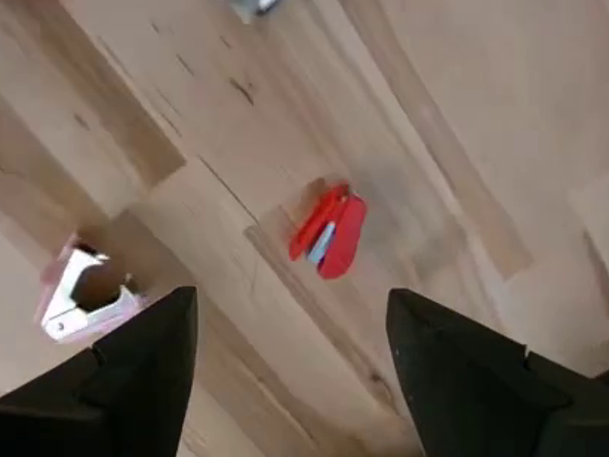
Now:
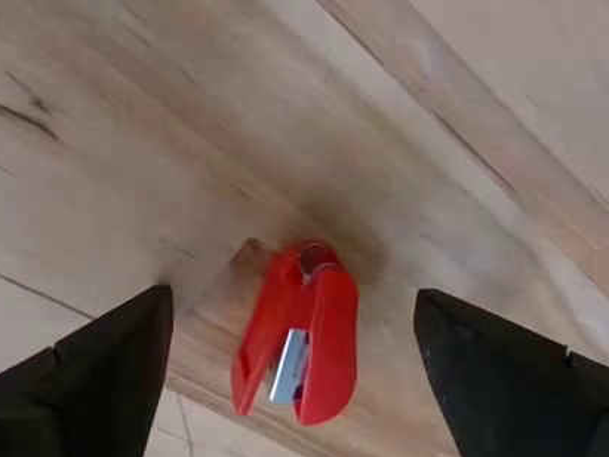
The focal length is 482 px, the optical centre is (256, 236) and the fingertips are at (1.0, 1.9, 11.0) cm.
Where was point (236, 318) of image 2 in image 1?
[300, 219]
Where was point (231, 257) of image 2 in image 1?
[309, 183]
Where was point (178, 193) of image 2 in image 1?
[297, 148]
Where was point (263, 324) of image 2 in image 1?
[315, 219]
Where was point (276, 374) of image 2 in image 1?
[313, 248]
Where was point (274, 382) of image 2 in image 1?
[311, 251]
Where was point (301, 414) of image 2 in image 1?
[321, 271]
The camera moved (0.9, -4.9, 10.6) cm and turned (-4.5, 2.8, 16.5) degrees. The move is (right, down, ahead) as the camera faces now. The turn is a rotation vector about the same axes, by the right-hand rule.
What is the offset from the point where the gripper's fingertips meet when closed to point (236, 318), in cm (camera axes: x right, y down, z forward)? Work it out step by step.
Match in image 1: (300, 219)
Lens distortion: small
With the camera's turn undone = (300, 219) rotated by (4.5, -2.8, -16.5) degrees = (265, 173)
Parallax in y = 173 - 318 = -145 px
Pixels from centre = 173 - 236 = -63 px
Depth = (focal length * move down - pixels from centre * move ahead) / parallax = (482 * (-4.9) - (-63) * 10.6) / (-145) = (-2361.8 - (-667.8)) / (-145) = -1694 / (-145) = 11.7 cm
Right of the camera = (x - centre x) * depth / focal length = (236 - 256) * 11.7 / 482 = -0.5 cm
Down from the camera = (y - centre y) * depth / focal length = (318 - 236) * 11.7 / 482 = 2.0 cm
From the fingertips = (right, down, depth) - fingertips = (-0.5, 2.0, 11.7) - (1.0, 1.9, 11.0) = (-1.5, 0.1, 0.7) cm
Would closing now pinch that exact spot? maybe
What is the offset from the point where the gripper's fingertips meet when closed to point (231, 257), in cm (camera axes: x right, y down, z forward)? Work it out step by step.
Match in image 1: (309, 183)
Lens distortion: small
With the camera's turn undone = (309, 183) rotated by (4.5, -2.8, -16.5) degrees = (263, 135)
Parallax in y = 135 - 257 = -122 px
Pixels from centre = 135 - 236 = -101 px
Depth = (focal length * move down - pixels from centre * move ahead) / parallax = (482 * (-4.9) - (-101) * 10.6) / (-122) = (-2361.8 - (-1070.6)) / (-122) = -1291.2 / (-122) = 10.6 cm
Right of the camera = (x - centre x) * depth / focal length = (231 - 256) * 10.6 / 482 = -0.5 cm
Down from the camera = (y - centre y) * depth / focal length = (257 - 236) * 10.6 / 482 = 0.5 cm
From the fingertips = (right, down, depth) - fingertips = (-0.5, 0.5, 10.6) - (1.0, 1.9, 11.0) = (-1.5, -1.4, -0.4) cm
Would closing now pinch that exact spot? maybe
